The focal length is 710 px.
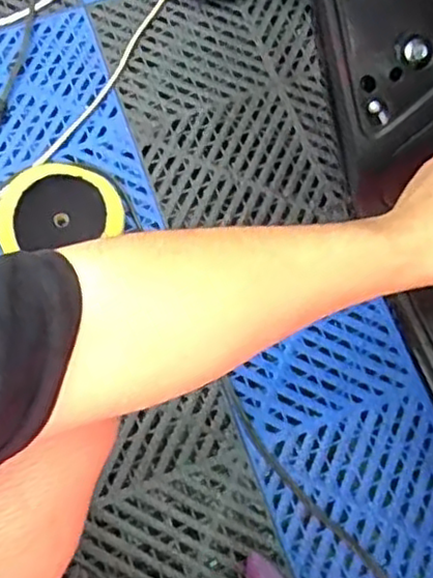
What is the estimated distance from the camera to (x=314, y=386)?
0.808m

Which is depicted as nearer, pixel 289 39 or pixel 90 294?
pixel 90 294

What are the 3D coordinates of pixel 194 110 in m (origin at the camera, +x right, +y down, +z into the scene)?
(-0.028, -0.227, 0.889)

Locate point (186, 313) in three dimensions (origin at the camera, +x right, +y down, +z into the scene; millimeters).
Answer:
(-15, 12, 362)

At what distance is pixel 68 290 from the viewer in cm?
33.2

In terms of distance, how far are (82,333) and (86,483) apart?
123 millimetres

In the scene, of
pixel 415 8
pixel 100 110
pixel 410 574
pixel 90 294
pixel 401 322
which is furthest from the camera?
pixel 100 110

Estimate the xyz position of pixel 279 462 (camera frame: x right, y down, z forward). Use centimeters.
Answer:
(6.4, 18.0, 78.4)

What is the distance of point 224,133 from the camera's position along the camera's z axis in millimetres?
883

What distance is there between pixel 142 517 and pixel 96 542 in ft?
0.175

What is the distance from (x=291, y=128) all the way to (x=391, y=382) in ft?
1.057

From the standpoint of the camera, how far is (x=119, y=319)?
1.144 ft

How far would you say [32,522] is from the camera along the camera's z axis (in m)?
0.400

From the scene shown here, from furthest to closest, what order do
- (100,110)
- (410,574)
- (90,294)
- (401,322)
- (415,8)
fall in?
(100,110)
(410,574)
(401,322)
(415,8)
(90,294)

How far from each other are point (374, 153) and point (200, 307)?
0.222 metres

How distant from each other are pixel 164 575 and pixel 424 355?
0.382 metres

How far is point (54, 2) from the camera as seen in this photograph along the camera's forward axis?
913 mm

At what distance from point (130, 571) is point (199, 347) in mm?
467

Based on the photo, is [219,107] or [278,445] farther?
[219,107]

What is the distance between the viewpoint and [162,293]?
358 millimetres

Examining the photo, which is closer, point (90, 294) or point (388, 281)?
point (90, 294)

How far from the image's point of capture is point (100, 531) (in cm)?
76.3

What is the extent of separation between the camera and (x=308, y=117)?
0.888m
